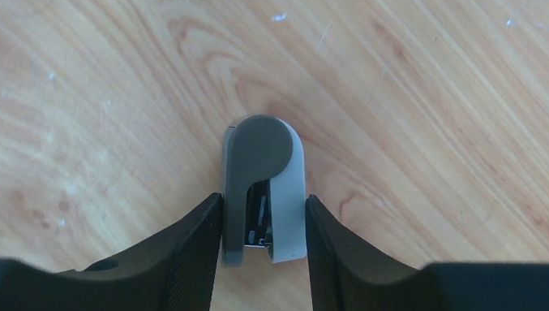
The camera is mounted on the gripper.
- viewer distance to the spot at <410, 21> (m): 0.176
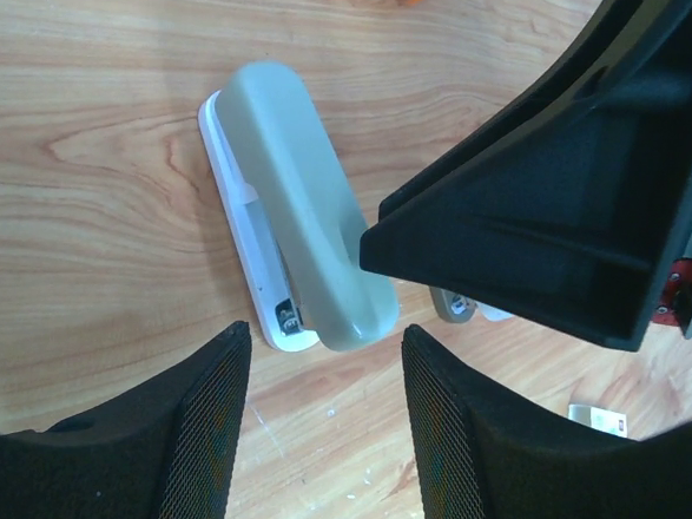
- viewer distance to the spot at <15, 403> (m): 0.149
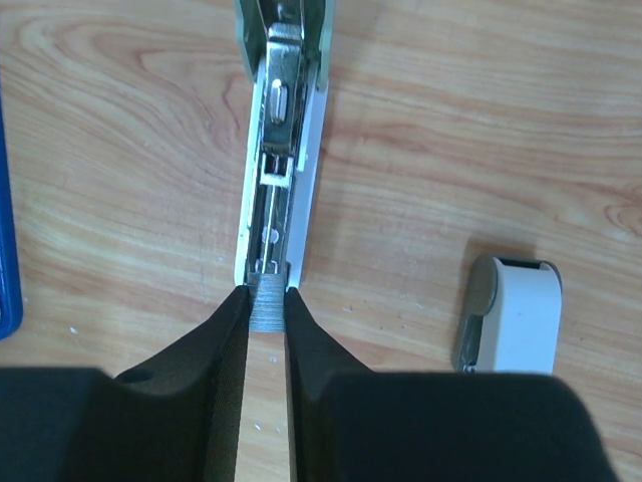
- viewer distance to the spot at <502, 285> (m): 0.171
